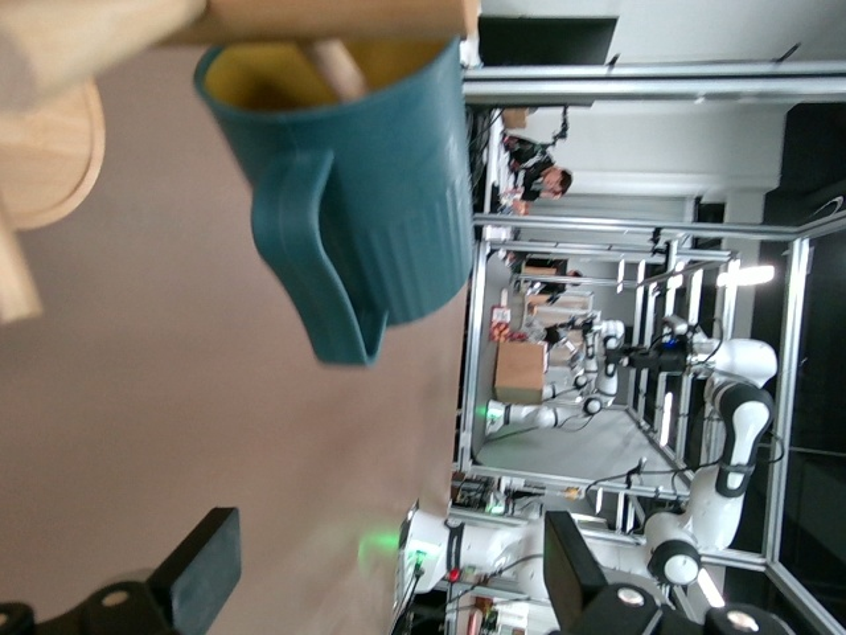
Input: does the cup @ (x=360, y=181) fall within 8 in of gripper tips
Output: yep
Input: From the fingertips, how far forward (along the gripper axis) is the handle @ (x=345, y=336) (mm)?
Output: Approx. 8 mm.
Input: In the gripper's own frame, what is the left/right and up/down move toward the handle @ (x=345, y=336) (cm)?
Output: Move 1.6 cm left and 5.7 cm up.
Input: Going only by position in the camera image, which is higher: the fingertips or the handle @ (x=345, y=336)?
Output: The handle @ (x=345, y=336) is higher in the camera image.
